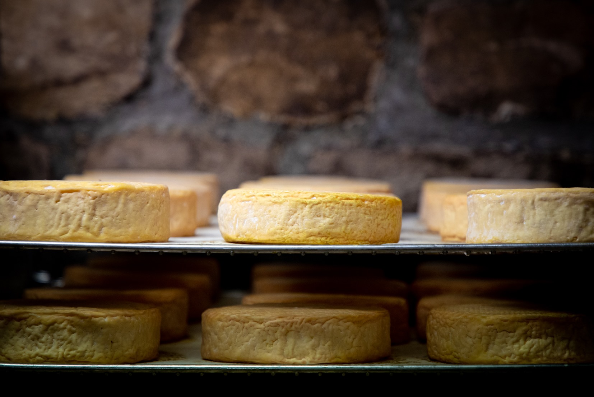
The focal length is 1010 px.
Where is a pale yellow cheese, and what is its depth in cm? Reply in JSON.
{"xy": [296, 335], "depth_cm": 66.8}
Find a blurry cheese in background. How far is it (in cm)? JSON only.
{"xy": [347, 301], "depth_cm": 74.4}
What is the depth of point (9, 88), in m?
0.969
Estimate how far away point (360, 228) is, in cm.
67.3
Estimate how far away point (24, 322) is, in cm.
66.7
